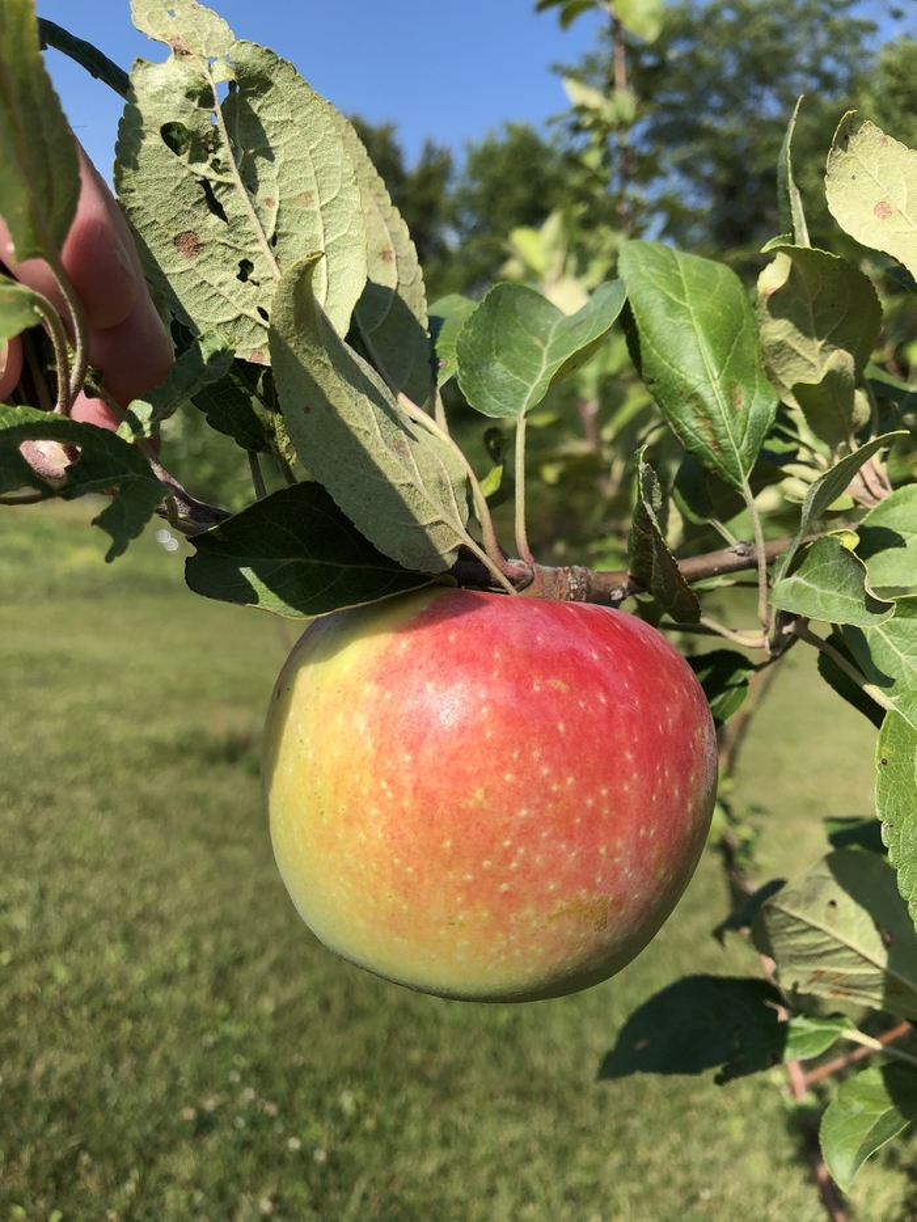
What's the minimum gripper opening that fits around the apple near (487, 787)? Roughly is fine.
0.08 m
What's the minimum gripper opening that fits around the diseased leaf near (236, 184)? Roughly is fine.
0.04 m
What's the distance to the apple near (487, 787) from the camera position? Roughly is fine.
0.23 m
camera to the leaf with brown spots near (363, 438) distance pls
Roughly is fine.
0.22 m
